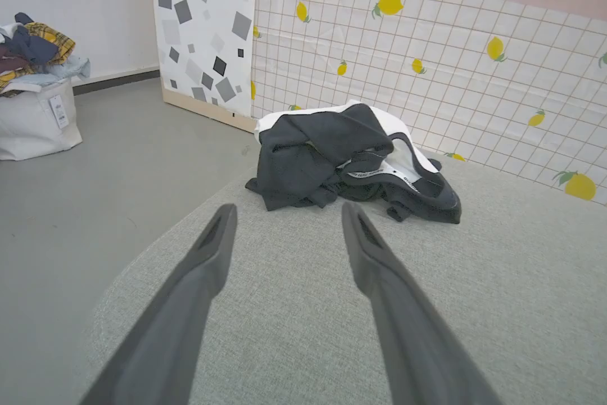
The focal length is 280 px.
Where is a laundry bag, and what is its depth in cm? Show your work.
Location: (14, 121)
Opposite edges: (14, 95), (31, 158)
Size in the image = sqrt((31 - 14)**2 + (158 - 95)**2) = 65 px
Actual size ~ 23.8 cm
Distance = focal length * actual size / size in the image = 280 * 23.8 / 65 = 102.5 cm
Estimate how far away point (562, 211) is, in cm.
35.5
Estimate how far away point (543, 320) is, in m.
0.219
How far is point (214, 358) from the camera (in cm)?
18.7
